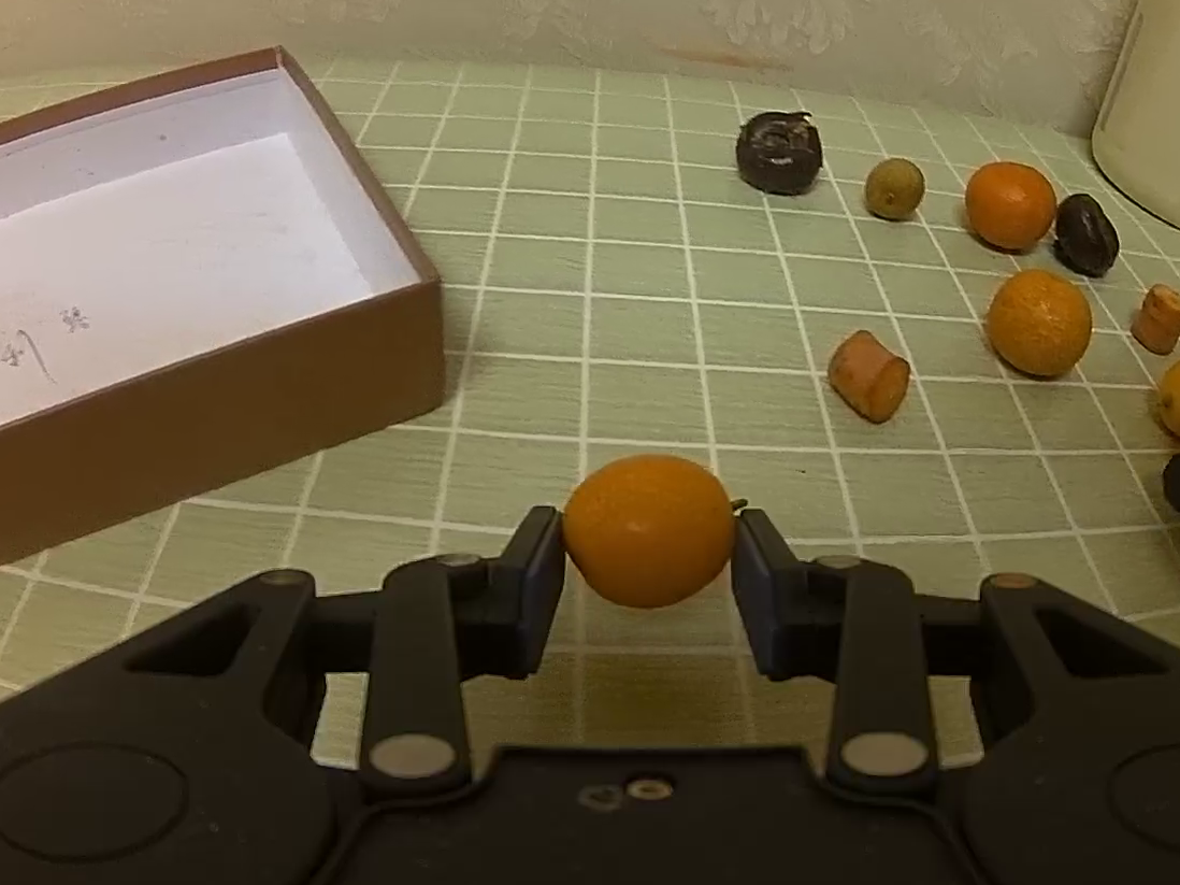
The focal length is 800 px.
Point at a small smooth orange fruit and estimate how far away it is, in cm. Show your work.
Pixel: (647, 530)
Opposite edges: (649, 454), (649, 609)
Apparent span = 609 - 454 = 155 px
True span: about 2.8 cm
Depth = focal length * true span / apparent span = 800 * 2.8 / 155 = 14.5 cm
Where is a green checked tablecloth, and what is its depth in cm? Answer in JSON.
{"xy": [564, 211], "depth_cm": 31.7}
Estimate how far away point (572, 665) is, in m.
0.168
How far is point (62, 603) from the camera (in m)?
0.154
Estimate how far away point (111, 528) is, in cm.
17.5
